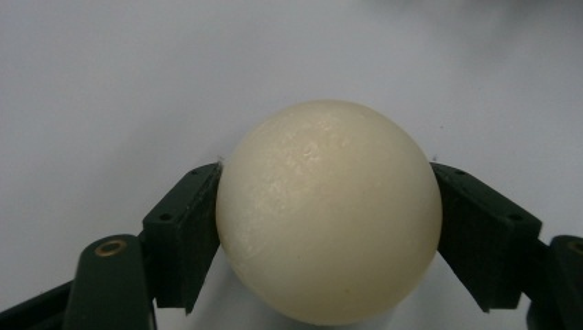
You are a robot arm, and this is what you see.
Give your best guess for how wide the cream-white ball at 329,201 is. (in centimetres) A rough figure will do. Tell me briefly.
In reality, the cream-white ball at 329,201 is 6 cm wide.
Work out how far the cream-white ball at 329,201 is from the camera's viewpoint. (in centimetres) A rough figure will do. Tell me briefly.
From where the picture was taken, the cream-white ball at 329,201 is about 7 cm away.
